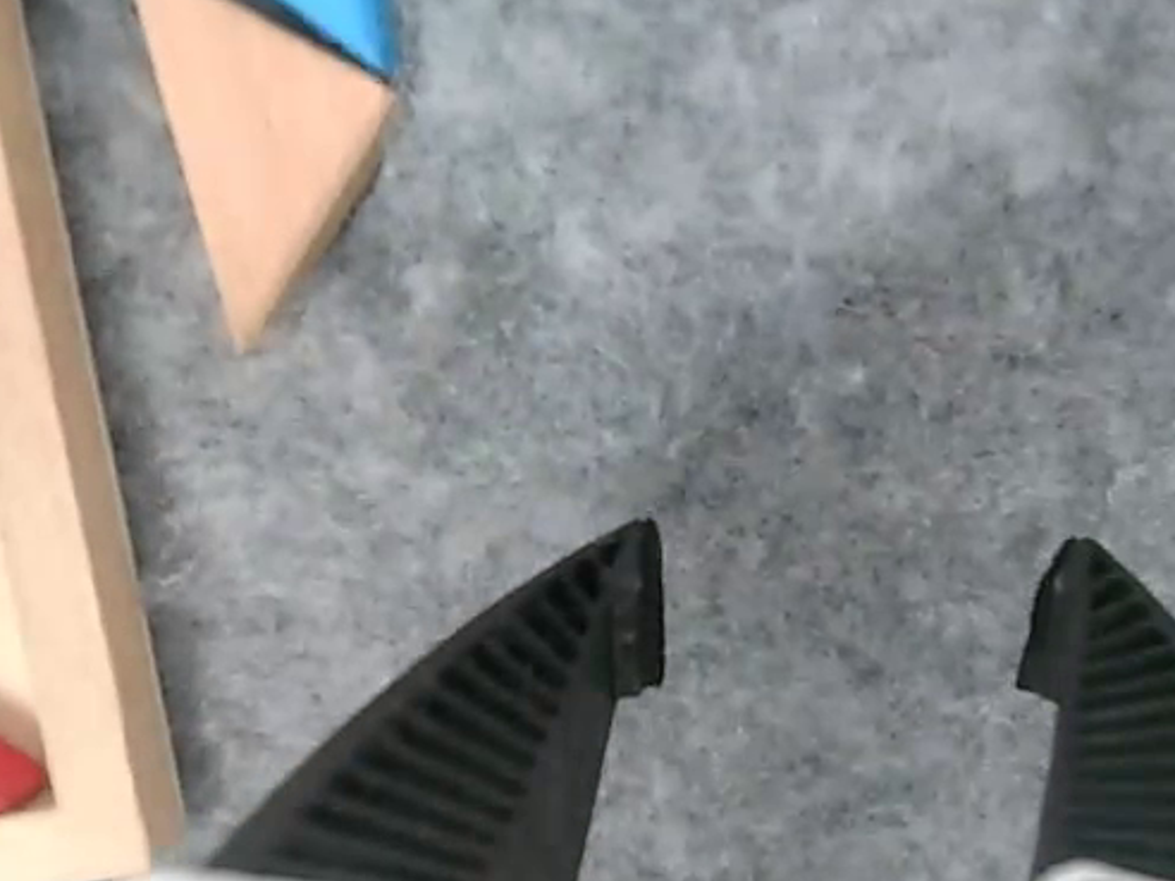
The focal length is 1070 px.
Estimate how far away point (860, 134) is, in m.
0.133
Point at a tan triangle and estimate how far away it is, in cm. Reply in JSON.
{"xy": [249, 151], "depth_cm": 12.2}
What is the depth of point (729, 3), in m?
0.130
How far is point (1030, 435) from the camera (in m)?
0.137
